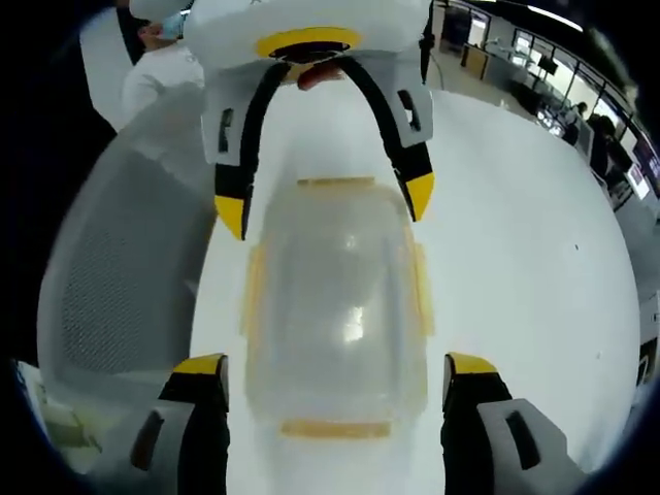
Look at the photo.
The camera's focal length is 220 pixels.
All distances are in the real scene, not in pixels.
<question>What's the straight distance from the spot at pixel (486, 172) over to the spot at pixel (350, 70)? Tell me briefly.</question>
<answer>Best guess: 0.31 meters.</answer>
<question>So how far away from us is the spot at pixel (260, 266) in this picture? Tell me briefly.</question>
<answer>Roughly 0.22 meters from the viewpoint.</answer>
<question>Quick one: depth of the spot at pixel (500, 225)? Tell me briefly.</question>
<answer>Around 0.23 meters.</answer>
